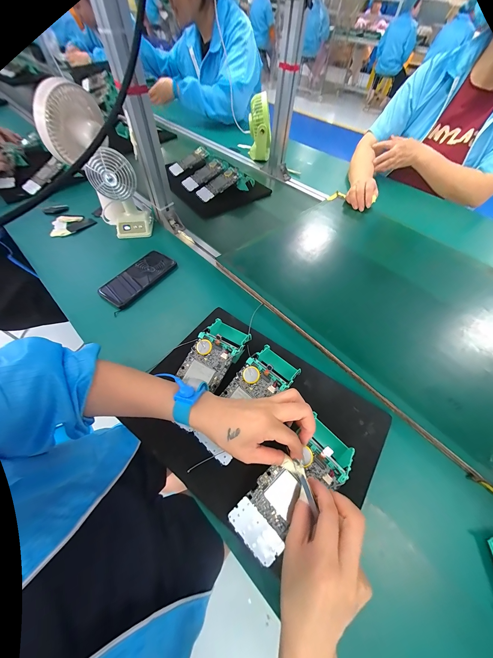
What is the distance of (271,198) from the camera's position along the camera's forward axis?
2.703 feet

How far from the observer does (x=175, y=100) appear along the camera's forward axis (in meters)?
1.058

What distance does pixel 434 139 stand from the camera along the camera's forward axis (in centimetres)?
78.4

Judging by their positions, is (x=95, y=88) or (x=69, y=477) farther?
(x=95, y=88)

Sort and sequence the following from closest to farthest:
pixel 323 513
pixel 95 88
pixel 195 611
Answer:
pixel 323 513 < pixel 195 611 < pixel 95 88

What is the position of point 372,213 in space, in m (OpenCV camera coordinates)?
(0.378, -0.347, 0.683)

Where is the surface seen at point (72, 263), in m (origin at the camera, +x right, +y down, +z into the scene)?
(-0.500, -0.189, 0.651)

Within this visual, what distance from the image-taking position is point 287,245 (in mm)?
690

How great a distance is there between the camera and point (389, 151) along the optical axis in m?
0.788

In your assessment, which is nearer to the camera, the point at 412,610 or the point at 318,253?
the point at 412,610

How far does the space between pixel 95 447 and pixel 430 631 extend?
0.498 m

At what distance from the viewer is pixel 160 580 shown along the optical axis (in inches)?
13.87

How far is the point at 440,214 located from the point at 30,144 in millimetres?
1436

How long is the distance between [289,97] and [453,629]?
1070mm

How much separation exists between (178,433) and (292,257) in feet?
1.959

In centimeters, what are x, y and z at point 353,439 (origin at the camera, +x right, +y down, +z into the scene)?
(15.6, 16.0, 32.9)

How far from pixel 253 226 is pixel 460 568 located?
77.0cm

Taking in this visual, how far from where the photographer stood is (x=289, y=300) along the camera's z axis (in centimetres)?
83.9

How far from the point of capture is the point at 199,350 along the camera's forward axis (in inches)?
14.07

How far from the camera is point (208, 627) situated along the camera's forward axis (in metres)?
0.769

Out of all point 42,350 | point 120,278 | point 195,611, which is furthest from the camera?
point 120,278

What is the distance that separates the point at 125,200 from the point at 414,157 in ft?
3.031

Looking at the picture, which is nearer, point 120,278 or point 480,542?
point 480,542
